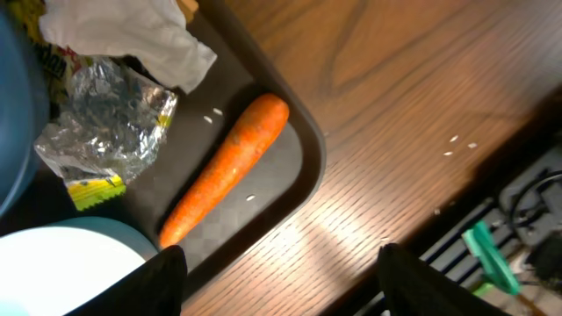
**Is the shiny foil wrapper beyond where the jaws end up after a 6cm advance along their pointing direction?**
yes

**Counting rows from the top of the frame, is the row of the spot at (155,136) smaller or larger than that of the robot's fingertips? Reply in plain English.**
The row number is smaller for the spot at (155,136).

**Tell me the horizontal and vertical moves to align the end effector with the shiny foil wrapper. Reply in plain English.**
Move 10.9cm left and 0.8cm up to align with the shiny foil wrapper.

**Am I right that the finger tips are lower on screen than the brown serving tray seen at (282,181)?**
Yes.

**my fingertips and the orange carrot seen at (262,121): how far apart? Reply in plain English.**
Around 11.2cm to the orange carrot.

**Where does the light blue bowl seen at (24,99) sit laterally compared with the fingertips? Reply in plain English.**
Probably 13.3cm left.

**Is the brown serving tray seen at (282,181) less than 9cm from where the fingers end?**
no

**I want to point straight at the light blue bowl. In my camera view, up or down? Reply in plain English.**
Up, as the camera sees it.

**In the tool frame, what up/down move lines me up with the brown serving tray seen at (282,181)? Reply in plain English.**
The up/down move of the end effector in its own frame that lines it up with the brown serving tray seen at (282,181) is 4.3cm down.

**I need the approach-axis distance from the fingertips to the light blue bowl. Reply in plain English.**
Something like 7.3cm.

